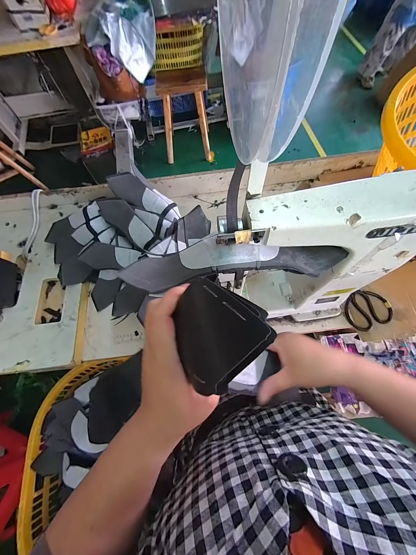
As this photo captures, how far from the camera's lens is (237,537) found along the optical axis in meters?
0.16

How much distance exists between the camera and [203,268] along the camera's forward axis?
0.30 meters

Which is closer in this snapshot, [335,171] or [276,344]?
[276,344]

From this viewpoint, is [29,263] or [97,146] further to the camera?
[97,146]

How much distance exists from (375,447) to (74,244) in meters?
0.75

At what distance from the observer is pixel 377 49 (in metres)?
1.72

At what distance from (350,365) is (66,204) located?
0.91m

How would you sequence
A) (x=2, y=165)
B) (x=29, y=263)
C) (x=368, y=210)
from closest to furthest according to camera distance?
(x=368, y=210) < (x=29, y=263) < (x=2, y=165)

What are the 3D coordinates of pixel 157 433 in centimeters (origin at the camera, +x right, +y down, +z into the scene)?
(-4.5, 13.7, 19.4)

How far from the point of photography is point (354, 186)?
28.1 centimetres

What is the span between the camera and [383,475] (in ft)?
0.57

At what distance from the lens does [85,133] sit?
1662mm

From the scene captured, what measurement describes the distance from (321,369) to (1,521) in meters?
1.64

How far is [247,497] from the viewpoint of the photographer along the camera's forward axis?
0.576 feet

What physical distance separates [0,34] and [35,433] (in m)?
2.14

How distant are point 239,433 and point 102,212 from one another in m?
0.60

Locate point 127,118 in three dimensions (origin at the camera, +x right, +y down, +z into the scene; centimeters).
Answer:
(-60.4, -120.0, 162.9)

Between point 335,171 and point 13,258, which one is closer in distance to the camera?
point 13,258

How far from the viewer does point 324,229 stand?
27.6cm

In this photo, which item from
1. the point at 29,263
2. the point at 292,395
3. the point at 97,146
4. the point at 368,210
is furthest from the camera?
the point at 97,146

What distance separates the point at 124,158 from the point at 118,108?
360 mm

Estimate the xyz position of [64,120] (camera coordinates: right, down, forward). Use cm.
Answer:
(-128.7, -141.1, 193.7)

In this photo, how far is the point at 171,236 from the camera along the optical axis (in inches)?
22.41
